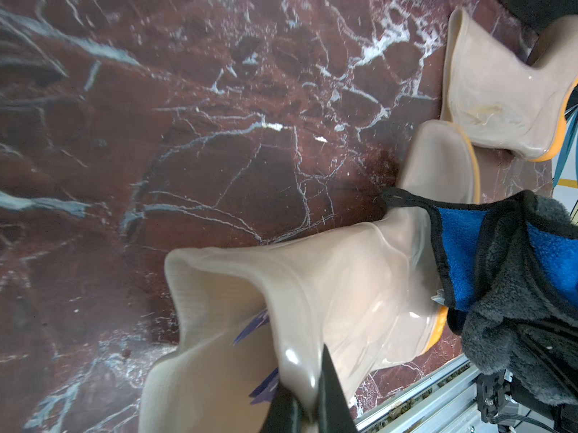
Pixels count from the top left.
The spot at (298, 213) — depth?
around 24 centimetres
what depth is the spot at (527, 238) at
around 14 centimetres
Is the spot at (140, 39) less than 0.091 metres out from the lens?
no
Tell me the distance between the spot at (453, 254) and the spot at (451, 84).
around 27 centimetres
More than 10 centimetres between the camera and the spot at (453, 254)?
yes
